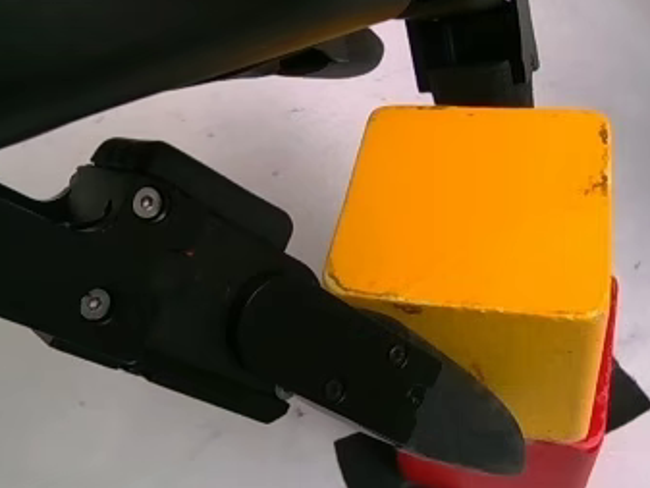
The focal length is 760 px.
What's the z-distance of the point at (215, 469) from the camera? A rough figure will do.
about 0.20m

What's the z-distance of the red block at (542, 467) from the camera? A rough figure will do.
about 0.17m

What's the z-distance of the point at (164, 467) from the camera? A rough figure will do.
about 0.20m

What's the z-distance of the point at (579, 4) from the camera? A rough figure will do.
about 0.25m

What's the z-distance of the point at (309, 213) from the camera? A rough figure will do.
about 0.23m

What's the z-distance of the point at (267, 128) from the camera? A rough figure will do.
about 0.24m

